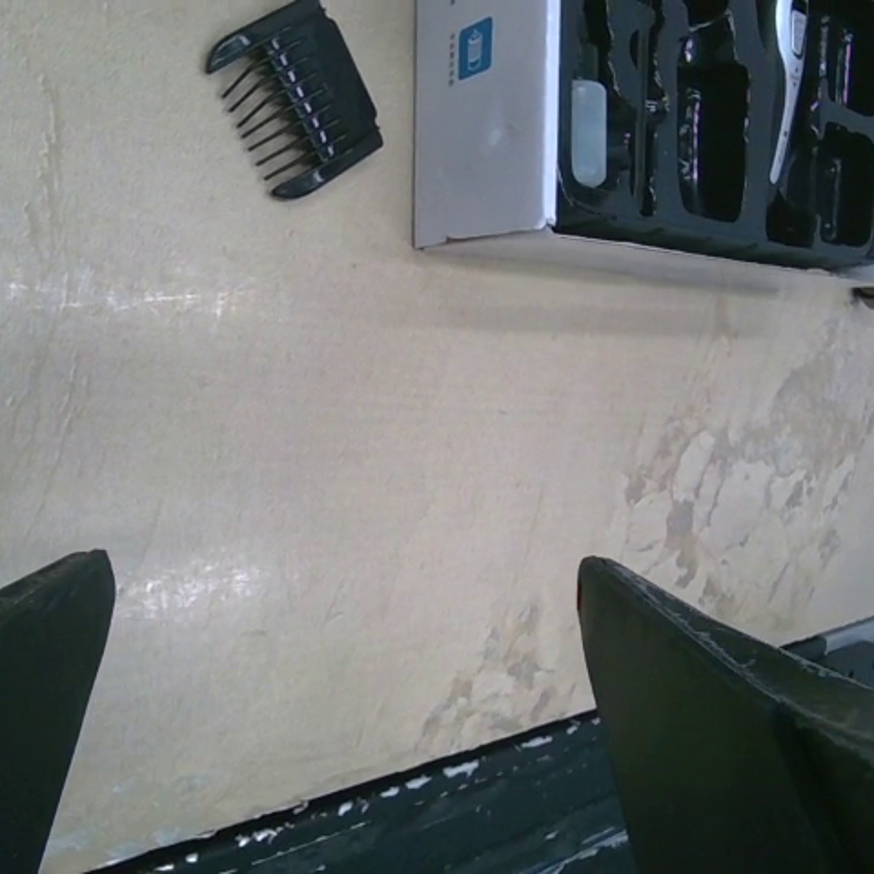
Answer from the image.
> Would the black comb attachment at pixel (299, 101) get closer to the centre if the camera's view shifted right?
No.
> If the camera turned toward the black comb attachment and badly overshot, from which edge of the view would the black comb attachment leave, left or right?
Right.
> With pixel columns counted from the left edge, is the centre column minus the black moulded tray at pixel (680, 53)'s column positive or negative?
Negative.
